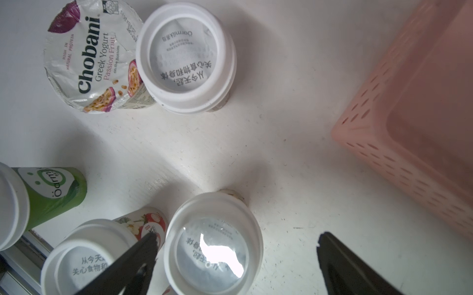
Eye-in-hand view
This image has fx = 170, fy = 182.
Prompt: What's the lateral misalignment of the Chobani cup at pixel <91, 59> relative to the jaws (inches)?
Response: Roughly 5.0 in left for the Chobani cup at pixel <91, 59>.

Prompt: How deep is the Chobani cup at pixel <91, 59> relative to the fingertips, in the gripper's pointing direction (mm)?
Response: About 96 mm along the axis.

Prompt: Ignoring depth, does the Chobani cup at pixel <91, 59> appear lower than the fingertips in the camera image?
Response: No.

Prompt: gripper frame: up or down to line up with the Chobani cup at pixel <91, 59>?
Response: To aim directly at the Chobani cup at pixel <91, 59>, the end effector must shift, in its own frame, up.

